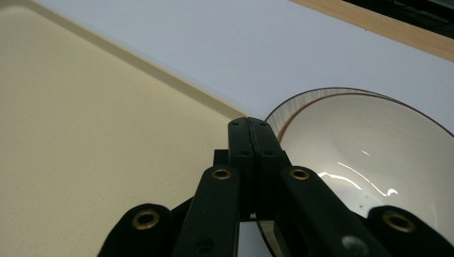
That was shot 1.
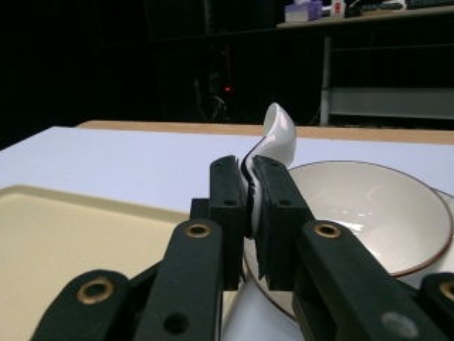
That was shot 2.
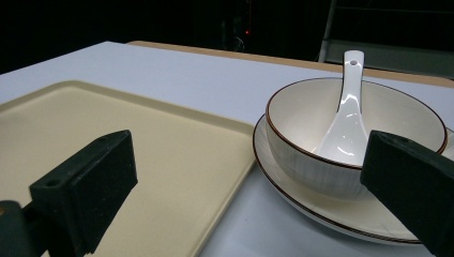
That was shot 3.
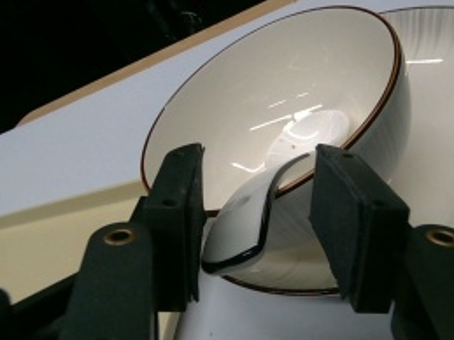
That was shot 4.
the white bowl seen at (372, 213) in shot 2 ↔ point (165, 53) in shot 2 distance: 153.9 cm.
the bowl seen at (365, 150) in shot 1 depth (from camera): 16.3 cm.
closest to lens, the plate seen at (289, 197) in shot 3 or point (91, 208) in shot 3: Point (91, 208) in shot 3.
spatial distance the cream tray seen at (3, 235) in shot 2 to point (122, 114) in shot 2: 125.4 cm.
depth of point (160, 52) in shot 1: 26.9 cm.
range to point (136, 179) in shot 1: 18.6 cm.
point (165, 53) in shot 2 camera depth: 156.7 cm.
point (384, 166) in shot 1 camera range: 16.1 cm.
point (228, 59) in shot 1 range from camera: 27.0 cm.
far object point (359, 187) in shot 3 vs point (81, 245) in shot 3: Point (359, 187) in shot 3.
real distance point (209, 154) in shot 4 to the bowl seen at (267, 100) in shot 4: 4.2 cm.
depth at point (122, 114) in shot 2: 150.6 cm.
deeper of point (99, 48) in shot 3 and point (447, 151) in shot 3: Point (99, 48) in shot 3.
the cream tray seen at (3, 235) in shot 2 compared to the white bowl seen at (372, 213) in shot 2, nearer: The white bowl.
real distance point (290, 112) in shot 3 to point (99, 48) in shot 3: 56.9 cm.
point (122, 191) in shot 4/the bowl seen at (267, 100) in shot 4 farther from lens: Point (122, 191) in shot 4.
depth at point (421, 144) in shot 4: 17.7 cm.
